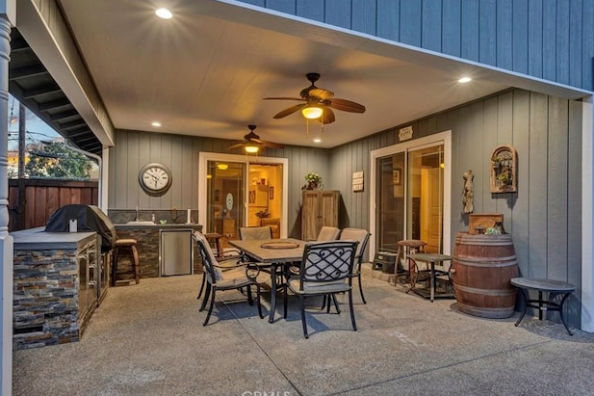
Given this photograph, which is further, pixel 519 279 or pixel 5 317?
pixel 519 279

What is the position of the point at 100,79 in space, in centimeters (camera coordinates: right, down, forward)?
(-211, -127, 354)

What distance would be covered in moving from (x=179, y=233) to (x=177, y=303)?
6.25ft

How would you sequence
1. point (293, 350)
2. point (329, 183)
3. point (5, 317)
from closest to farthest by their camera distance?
point (5, 317) → point (293, 350) → point (329, 183)

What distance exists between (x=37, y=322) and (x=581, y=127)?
16.9 feet

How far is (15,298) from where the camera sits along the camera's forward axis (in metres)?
2.62

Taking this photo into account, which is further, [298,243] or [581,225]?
[298,243]

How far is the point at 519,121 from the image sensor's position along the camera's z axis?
3.70 meters

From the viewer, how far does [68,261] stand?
2774 millimetres

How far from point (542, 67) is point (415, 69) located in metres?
1.02

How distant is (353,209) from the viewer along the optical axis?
6699 mm

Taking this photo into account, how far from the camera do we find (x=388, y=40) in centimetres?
212

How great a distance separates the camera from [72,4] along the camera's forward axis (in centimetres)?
221

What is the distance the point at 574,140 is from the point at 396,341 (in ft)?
8.51

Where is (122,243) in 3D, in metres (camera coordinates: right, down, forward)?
(-2.56, 0.66, 4.80)

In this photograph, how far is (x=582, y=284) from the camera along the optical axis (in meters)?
3.09

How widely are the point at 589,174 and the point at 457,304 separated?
1784 millimetres

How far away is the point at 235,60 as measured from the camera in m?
3.08

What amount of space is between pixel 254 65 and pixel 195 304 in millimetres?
2724

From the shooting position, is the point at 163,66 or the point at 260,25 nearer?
the point at 260,25

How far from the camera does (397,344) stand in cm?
273

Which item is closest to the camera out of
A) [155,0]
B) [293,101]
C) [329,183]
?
[155,0]

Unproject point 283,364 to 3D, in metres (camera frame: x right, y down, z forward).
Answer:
(-0.10, 1.20, 2.36)
